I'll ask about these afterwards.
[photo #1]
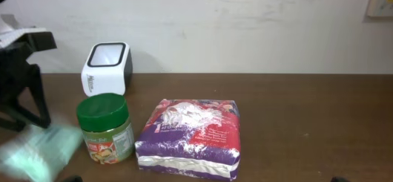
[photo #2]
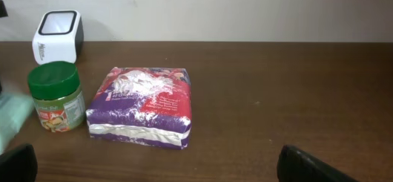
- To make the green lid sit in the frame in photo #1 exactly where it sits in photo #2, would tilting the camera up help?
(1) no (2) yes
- 1
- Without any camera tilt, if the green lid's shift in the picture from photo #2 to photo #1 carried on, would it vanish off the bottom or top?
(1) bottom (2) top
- 1
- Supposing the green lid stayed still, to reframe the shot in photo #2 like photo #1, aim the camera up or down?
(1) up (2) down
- 1
